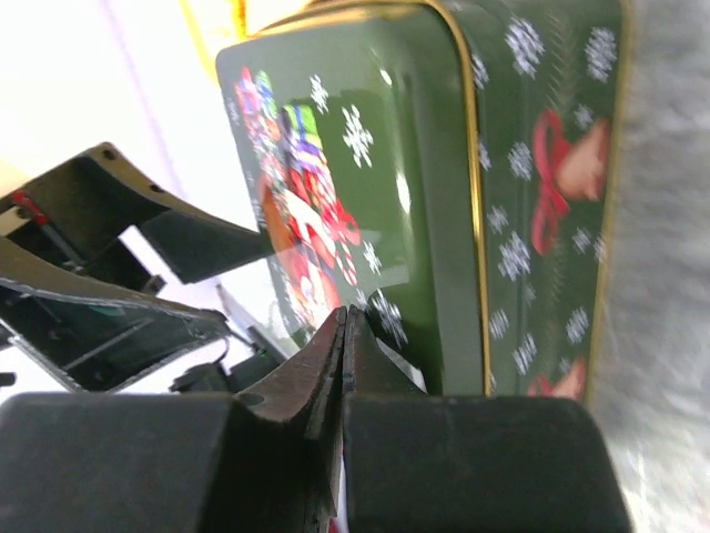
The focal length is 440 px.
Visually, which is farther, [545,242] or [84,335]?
[84,335]

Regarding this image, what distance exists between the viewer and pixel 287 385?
8.3cm

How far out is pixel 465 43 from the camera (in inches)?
3.40

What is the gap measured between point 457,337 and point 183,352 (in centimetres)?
15.8

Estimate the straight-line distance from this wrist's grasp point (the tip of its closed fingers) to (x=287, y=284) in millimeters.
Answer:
90

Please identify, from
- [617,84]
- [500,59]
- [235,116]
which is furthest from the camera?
[235,116]

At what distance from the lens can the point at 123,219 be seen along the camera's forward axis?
27.0cm

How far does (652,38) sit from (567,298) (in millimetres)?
70

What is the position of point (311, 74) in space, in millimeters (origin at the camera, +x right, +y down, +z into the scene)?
(-14, -50, 115)

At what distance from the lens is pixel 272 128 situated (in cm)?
15.9

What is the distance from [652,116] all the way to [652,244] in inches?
1.43

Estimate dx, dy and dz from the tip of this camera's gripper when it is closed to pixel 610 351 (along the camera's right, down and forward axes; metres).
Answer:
(0.092, 0.012, 0.002)

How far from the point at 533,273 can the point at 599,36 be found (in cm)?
5.9

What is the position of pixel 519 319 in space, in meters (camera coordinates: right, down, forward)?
(0.043, 0.015, 0.119)

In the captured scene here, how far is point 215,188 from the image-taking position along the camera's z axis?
1.810 ft

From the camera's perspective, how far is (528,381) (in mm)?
133

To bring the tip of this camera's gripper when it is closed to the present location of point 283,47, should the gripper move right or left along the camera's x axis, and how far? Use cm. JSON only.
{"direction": "left", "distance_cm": 1.8}

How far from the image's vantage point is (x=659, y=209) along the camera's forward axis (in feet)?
0.390

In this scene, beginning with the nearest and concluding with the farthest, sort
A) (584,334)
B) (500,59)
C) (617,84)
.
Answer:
(500,59), (617,84), (584,334)

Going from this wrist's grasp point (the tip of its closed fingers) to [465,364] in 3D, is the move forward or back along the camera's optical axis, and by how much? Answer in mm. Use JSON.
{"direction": "back", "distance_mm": 35}

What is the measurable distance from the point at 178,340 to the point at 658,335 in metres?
0.199

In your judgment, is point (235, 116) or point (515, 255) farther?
point (235, 116)

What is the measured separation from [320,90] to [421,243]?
1.98 inches

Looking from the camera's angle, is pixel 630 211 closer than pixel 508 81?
No

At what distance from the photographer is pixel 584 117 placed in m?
0.105

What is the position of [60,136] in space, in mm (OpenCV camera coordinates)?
(-484, -205, 689)

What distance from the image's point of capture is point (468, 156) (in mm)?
93
